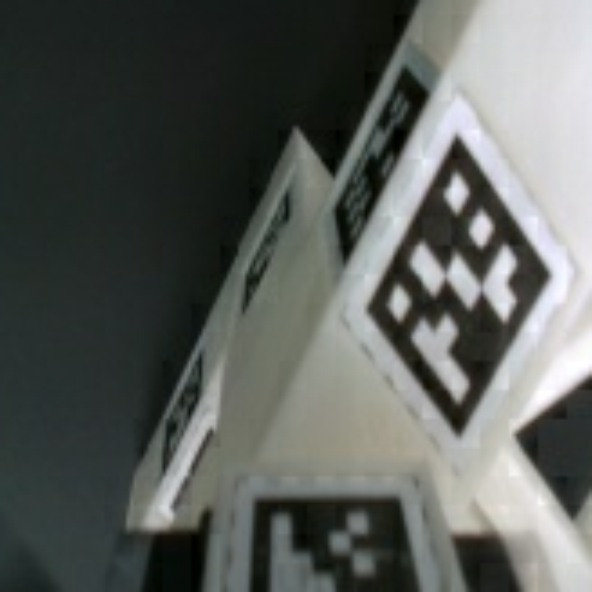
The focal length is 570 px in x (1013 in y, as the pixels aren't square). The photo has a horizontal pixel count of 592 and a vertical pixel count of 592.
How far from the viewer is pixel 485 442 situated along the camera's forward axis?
0.296 feet

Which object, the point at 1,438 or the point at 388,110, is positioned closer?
the point at 388,110

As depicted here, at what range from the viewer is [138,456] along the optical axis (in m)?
0.201

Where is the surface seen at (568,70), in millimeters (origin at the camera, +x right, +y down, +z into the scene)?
(37, -17, 79)

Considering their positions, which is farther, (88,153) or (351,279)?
(88,153)

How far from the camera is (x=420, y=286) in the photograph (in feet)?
0.279

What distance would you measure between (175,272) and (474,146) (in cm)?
12.6

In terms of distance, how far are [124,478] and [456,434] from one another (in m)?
0.144

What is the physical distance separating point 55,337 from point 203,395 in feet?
0.201

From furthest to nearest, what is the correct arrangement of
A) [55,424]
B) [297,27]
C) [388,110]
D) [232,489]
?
[55,424], [297,27], [388,110], [232,489]

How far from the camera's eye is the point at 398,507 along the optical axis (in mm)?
74

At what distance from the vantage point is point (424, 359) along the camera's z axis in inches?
3.45

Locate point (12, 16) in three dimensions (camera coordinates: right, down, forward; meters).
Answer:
(-0.087, -0.048, 0.172)

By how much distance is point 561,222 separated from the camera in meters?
0.083

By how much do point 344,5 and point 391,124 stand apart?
86 mm

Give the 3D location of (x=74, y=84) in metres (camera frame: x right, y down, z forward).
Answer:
(-0.070, -0.037, 0.177)

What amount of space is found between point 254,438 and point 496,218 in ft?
0.138

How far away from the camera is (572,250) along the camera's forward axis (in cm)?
8.4

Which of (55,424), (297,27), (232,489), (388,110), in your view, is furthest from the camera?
(55,424)

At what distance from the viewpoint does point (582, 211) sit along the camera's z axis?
0.271 feet

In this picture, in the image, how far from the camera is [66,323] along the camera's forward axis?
19.1 centimetres

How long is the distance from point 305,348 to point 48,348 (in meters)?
0.135

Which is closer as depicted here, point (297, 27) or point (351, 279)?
point (351, 279)
